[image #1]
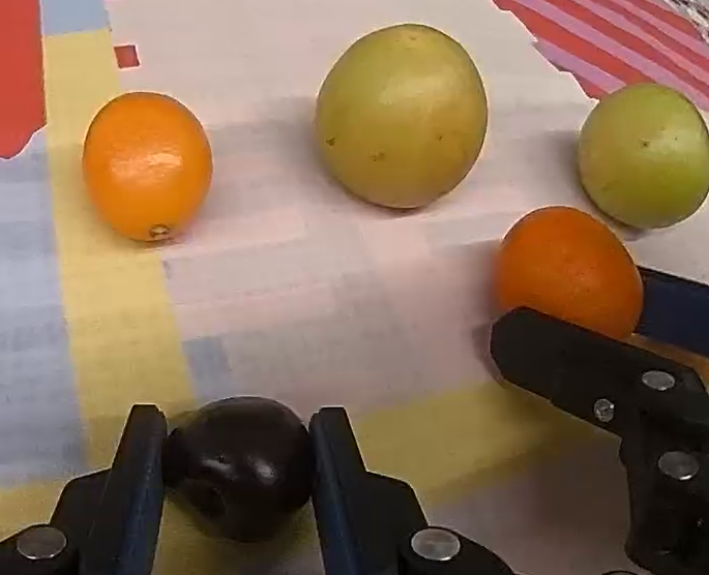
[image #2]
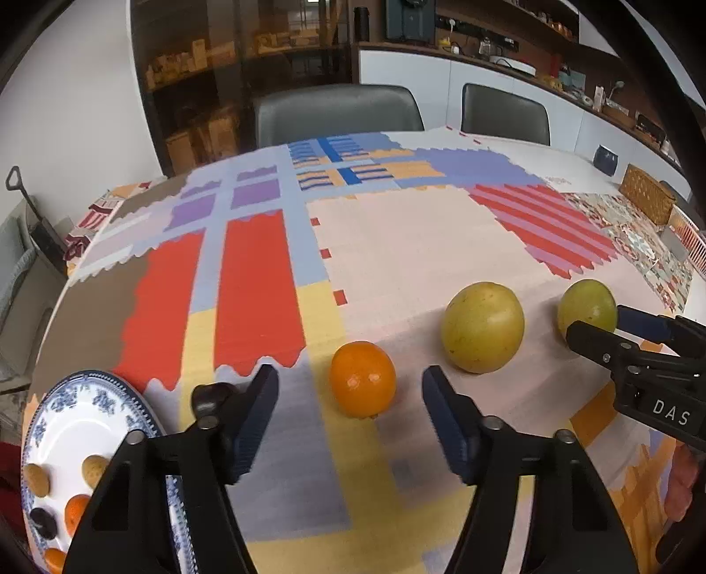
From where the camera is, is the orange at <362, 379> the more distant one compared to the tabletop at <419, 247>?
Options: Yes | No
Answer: No
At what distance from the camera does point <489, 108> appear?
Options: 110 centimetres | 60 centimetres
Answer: 60 centimetres
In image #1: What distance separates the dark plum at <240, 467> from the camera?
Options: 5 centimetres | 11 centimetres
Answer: 11 centimetres
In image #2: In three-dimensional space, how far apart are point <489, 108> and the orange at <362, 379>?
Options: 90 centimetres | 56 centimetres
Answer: 90 centimetres
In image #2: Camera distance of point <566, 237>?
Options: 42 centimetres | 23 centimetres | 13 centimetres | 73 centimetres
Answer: 23 centimetres
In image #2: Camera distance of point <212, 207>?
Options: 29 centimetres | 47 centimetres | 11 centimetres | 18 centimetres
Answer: 29 centimetres
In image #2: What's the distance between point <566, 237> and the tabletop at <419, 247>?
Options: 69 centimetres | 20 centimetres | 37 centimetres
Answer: 20 centimetres
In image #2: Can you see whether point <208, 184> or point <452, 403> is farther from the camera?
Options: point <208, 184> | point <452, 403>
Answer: point <208, 184>
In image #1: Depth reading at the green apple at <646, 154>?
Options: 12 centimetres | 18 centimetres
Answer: 18 centimetres
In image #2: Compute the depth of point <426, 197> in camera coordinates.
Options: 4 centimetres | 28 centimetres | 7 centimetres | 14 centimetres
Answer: 28 centimetres
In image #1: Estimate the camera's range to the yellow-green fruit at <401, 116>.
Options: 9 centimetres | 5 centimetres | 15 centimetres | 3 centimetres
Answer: 15 centimetres
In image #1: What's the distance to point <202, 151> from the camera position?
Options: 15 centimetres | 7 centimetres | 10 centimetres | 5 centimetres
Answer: 15 centimetres
